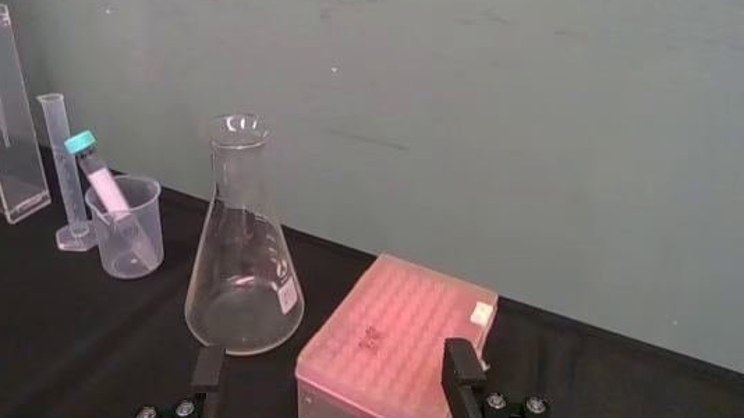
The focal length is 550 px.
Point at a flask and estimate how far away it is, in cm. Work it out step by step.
Location: (244, 244)
Endpoints: (245, 114), (245, 354)
Size in the image = 354 - 114 = 240 px
Real size: about 16.0 cm
Distance = focal length * real size / size in the image = 550 * 16.0 / 240 = 36.7 cm
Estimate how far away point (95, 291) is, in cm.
42.7
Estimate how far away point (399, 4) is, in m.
0.640
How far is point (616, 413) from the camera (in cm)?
33.8
